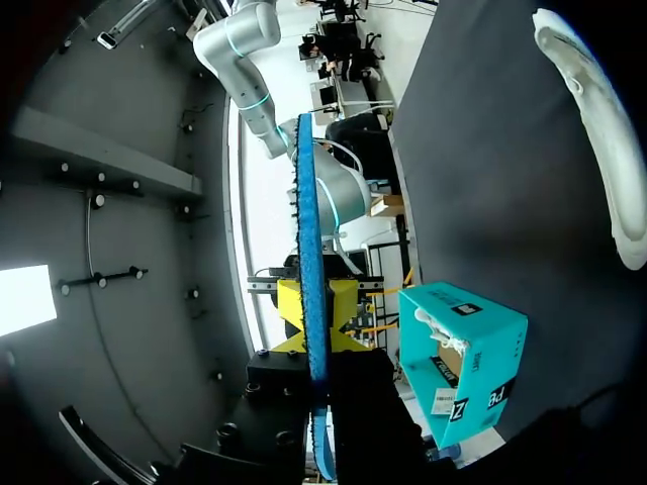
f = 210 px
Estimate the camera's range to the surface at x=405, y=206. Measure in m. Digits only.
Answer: 0.880
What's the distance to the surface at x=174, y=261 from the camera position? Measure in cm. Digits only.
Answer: 249.1
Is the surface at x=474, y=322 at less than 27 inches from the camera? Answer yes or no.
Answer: yes
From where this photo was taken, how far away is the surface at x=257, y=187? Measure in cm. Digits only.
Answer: 327.0
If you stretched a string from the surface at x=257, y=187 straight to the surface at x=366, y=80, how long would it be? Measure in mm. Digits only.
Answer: 2835
